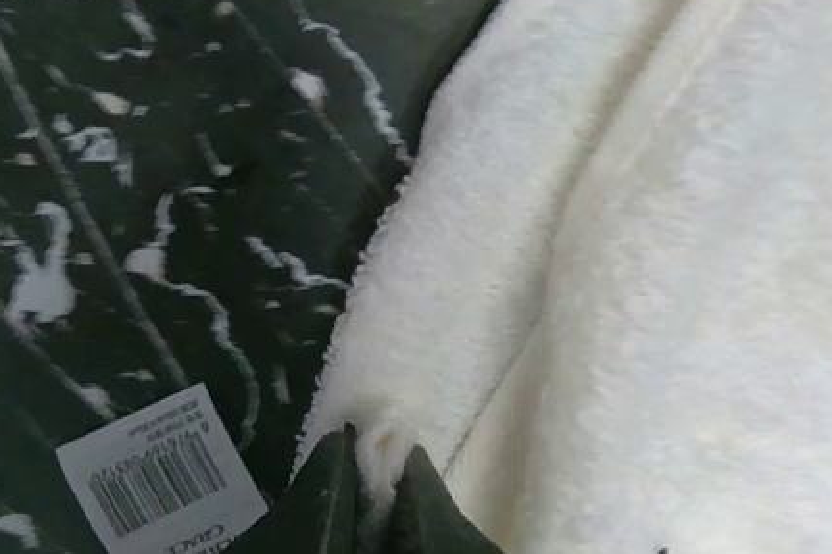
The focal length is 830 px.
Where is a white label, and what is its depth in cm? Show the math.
Location: (162, 485)
Edge pixels: (95, 529), (236, 455)
Size in the image = √((236 − 95)² + (529 − 455)²) = 159 px
Actual size ≈ 3.1 cm
Depth = focal length × actual size / size in the image = 830 × 3.1 / 159 = 16.2 cm
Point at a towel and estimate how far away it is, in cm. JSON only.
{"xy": [779, 324], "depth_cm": 15.3}
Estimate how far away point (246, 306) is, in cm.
14.5
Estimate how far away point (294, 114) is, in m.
0.134
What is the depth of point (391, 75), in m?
0.134
